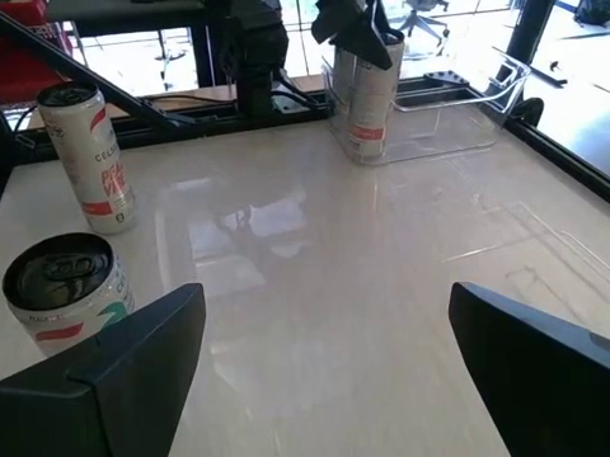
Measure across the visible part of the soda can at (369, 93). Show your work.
Real size ≈ 5.5 cm
Endpoints: (351, 90), (393, 98)
Apparent size = √((393 − 351)² + (98 − 90)²) = 43 px
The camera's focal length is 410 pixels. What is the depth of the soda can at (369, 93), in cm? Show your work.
Depth = focal length × real size ÷ apparent size = 410 × 5.5 ÷ 43 = 52.4 cm
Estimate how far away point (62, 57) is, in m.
0.53
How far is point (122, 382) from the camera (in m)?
0.07
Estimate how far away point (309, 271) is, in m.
0.43
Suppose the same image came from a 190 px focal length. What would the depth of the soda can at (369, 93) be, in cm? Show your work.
Depth = focal length × real size ÷ apparent size = 190 × 5.5 ÷ 43 = 24.3 cm
